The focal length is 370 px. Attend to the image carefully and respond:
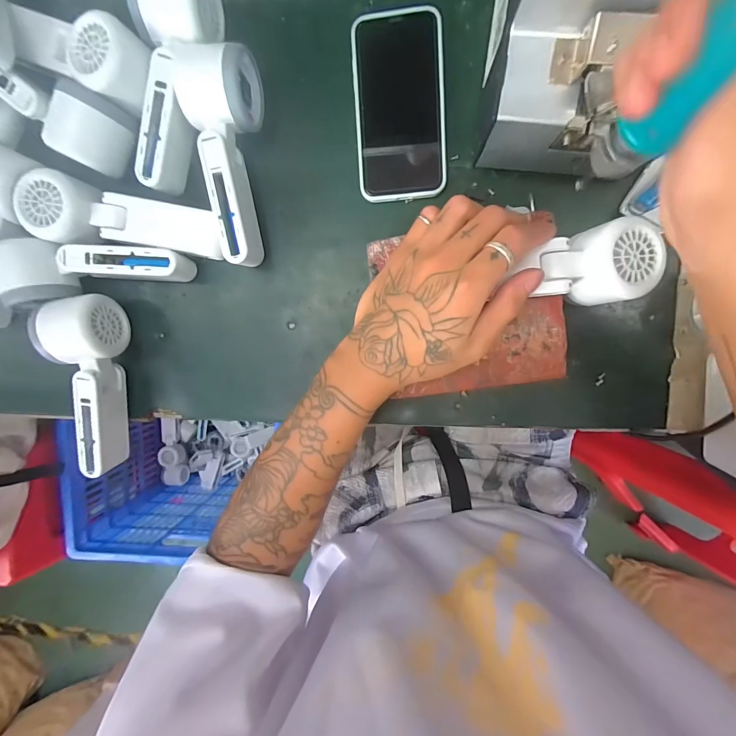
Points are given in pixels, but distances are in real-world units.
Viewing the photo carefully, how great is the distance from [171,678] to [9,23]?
531 mm

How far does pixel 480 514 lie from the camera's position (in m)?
0.41

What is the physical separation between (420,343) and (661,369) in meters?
0.24

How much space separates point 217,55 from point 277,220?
0.12 m

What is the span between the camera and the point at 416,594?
308 mm

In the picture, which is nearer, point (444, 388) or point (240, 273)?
point (444, 388)

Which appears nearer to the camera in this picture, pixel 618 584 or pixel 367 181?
pixel 367 181

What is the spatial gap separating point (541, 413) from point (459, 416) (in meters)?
0.07

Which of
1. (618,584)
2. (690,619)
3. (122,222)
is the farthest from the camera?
(618,584)

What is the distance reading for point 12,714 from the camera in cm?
120.4

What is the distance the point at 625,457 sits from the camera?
2.732ft

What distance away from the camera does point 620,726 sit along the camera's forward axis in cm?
20.3

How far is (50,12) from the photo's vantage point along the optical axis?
31.3cm

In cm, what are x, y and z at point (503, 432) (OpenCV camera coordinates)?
(17.4, 8.3, 47.7)

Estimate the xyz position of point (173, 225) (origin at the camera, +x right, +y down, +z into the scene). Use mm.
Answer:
(-191, -140, 364)

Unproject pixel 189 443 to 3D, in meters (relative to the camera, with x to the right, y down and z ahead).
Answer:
(-0.510, 0.216, 1.062)

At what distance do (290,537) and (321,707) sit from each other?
0.11 metres

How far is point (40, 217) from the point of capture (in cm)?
30.7

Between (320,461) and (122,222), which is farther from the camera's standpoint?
(122,222)

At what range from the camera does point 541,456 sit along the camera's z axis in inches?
18.50

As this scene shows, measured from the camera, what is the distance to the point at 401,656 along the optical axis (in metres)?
0.25

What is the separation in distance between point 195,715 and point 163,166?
1.297ft

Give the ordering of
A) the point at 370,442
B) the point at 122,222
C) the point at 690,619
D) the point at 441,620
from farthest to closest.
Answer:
the point at 690,619, the point at 370,442, the point at 122,222, the point at 441,620
